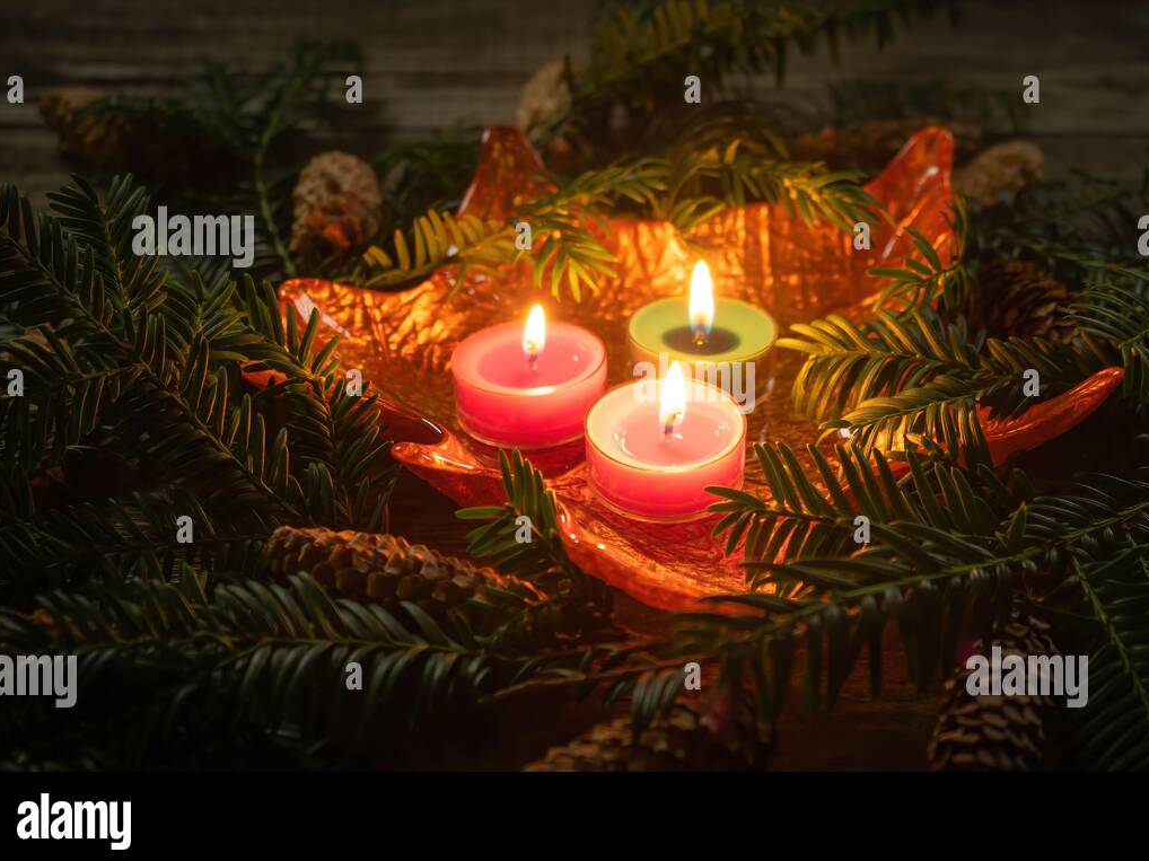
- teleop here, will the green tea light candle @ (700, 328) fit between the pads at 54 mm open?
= yes
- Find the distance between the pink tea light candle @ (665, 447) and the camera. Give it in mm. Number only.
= 417
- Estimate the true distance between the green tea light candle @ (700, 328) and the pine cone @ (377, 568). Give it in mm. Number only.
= 129
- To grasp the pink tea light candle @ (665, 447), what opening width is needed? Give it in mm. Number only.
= 40
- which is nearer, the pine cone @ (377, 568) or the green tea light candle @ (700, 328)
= pine cone
